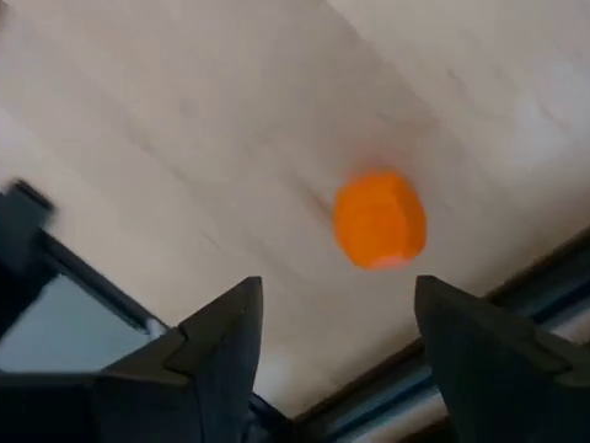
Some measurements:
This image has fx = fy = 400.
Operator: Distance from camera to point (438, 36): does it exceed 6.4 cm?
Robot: Yes.
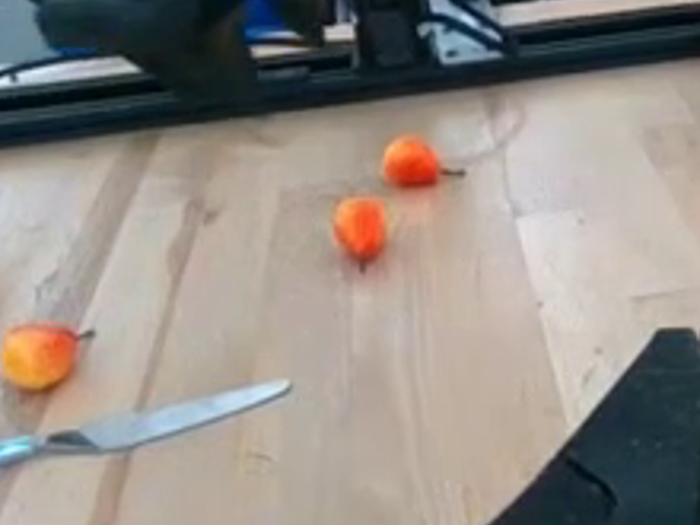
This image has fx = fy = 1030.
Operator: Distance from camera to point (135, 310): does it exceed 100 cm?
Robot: No.
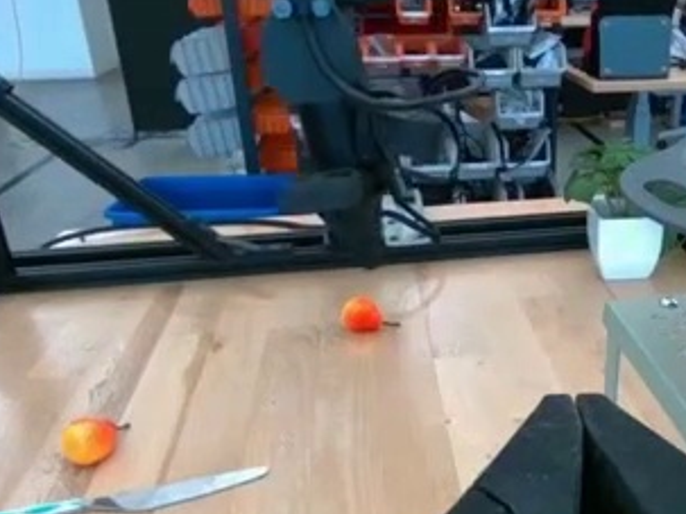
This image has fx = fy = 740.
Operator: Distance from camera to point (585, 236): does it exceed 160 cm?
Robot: No.
